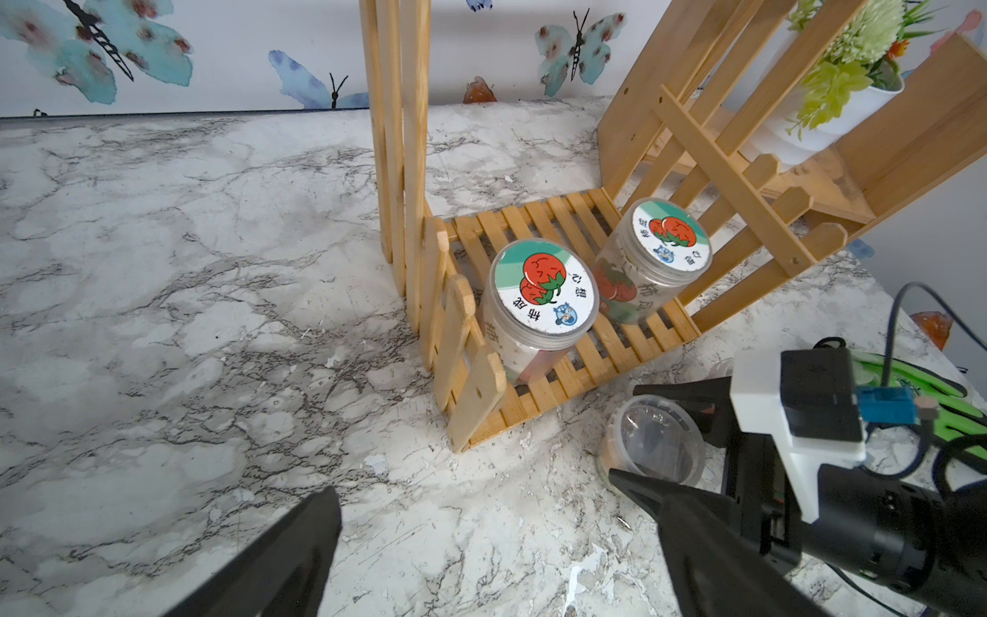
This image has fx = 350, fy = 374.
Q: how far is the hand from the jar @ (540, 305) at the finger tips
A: around 15.7 cm
